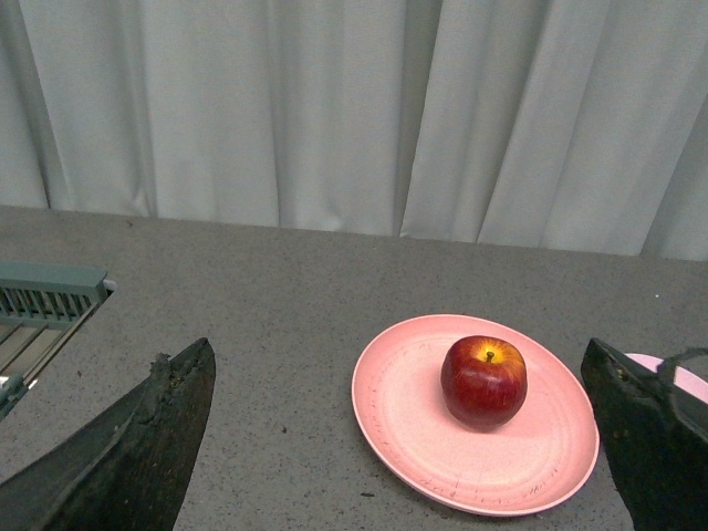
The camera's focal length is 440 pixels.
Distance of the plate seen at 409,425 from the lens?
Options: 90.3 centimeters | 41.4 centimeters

41.4 centimeters

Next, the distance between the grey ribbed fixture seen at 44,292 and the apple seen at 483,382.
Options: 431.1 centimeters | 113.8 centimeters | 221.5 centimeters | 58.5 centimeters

58.5 centimeters

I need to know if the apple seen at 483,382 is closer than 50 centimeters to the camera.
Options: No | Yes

Yes

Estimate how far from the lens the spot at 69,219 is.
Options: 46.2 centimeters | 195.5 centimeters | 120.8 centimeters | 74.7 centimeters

74.7 centimeters

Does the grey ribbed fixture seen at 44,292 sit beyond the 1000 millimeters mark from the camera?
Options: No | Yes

No

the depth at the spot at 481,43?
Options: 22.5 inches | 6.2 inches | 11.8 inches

22.5 inches

